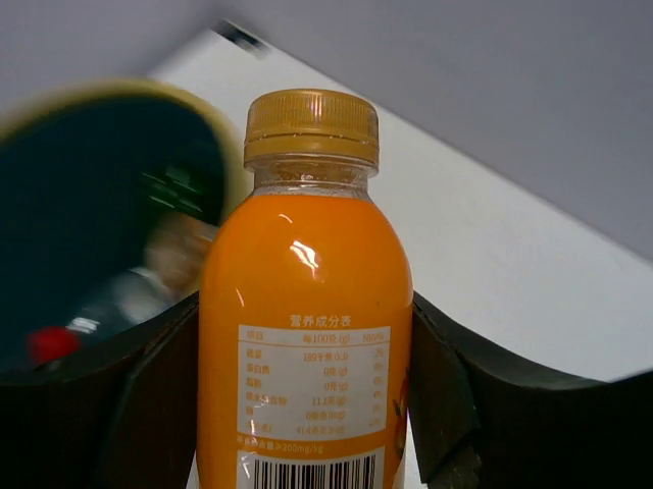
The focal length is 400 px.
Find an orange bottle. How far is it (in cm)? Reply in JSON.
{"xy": [305, 307], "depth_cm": 8.8}
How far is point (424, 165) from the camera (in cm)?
56.8
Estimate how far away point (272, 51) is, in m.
0.703
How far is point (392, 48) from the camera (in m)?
0.534
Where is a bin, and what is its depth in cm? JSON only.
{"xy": [122, 97], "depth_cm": 31.6}
